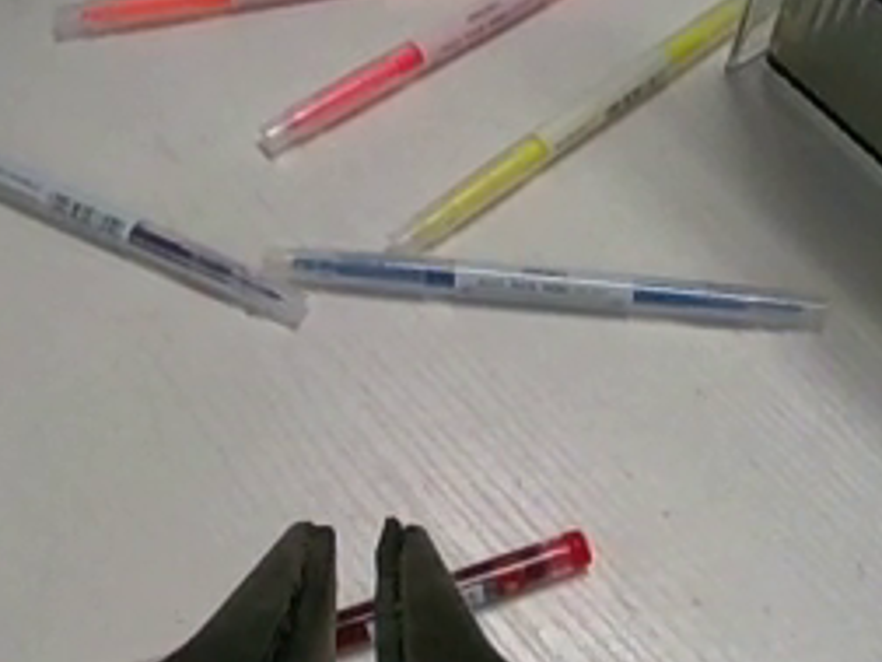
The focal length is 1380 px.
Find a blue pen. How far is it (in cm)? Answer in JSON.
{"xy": [316, 264], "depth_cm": 37.7}
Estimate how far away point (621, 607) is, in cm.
33.8
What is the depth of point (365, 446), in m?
0.358
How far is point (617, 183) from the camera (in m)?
0.393
